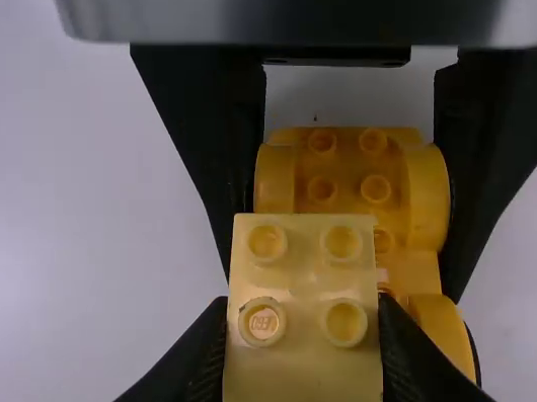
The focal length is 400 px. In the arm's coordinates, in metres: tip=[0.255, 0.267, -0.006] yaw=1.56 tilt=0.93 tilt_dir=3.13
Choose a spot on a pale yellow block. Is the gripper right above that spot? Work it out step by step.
Pale yellow block: at (305, 269)
Spot straight below the gripper: (302, 317)
Offset right in the image: about 0.001 m
Offset up in the image: about 0.008 m
Image right, in the arm's axes = (cos(yaw), sin(yaw)) = (cos(1.56), sin(1.56)) = (0.011, 1.000)
Image up, in the arm's axes = (-sin(yaw), cos(yaw)) = (-1.000, 0.011)
Move = offset right * image right + offset up * image up = 0.001 * (0.011, 1.000) + 0.008 * (-1.000, 0.011) = (-0.008, 0.001) m
Goal = tip + move = (0.255, 0.267) + (-0.008, 0.001) = (0.247, 0.268) m
Length of the move = sqrt((-0.008)^2 + 0.001^2) = 0.008 m
Lined up (within 0.02 m)? 0.008 < 0.02, so yes
